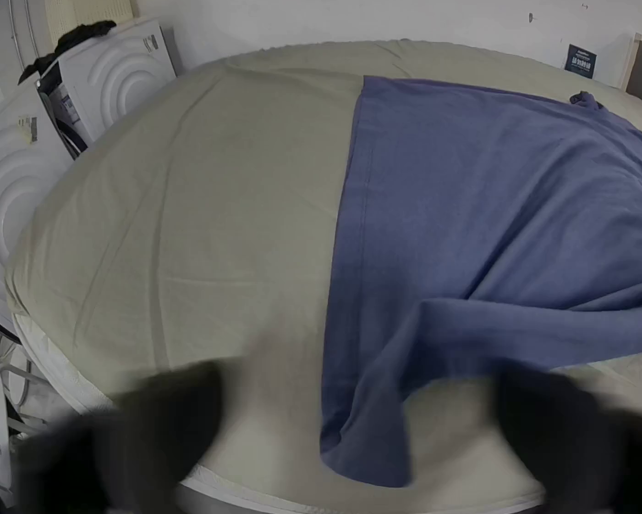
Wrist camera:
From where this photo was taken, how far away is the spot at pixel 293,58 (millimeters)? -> 581
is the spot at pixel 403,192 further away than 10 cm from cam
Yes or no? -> Yes
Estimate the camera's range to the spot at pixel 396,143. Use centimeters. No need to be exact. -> 26
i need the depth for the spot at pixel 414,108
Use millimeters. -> 301
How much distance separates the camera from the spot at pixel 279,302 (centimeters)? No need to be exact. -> 18
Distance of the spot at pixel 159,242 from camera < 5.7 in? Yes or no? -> No
